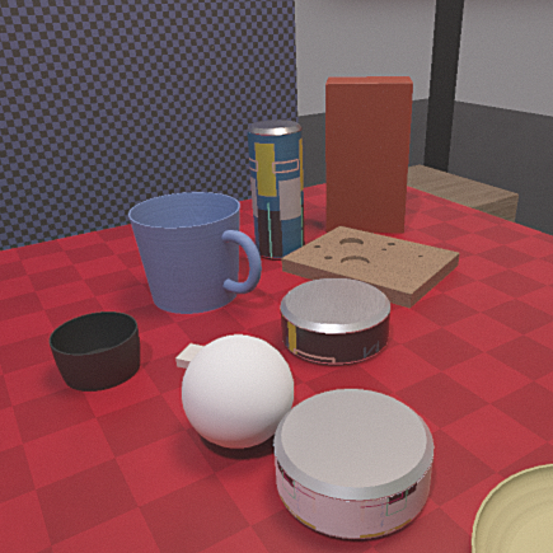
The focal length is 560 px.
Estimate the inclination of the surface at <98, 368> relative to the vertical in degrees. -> 4 degrees
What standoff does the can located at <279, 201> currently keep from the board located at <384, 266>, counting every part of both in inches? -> 0.2 in
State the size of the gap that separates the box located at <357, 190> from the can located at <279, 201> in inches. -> 1.9 in
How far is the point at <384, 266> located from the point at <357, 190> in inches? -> 5.2 in
